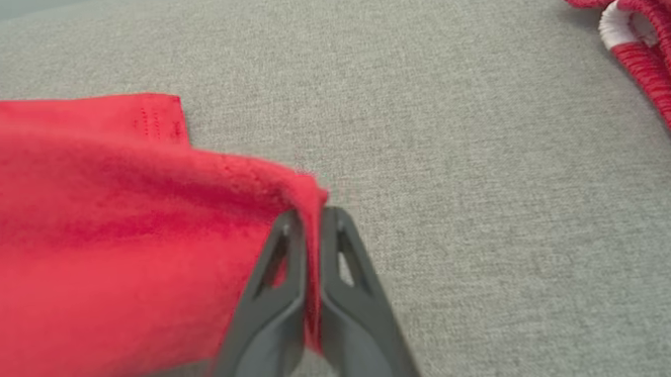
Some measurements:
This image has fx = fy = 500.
Euclidean point x=57, y=79–point x=370, y=101 (cm):
17.7
point x=430, y=288 distance from viewpoint (cm):
15.8
point x=370, y=101 compared to point x=13, y=69, nearer:
point x=370, y=101
farther target (point x=170, y=112, point x=57, y=79):
point x=57, y=79
sensor-to-point x=183, y=106 distance (cm):
22.9
point x=210, y=106 distance from lens (cm):
22.6
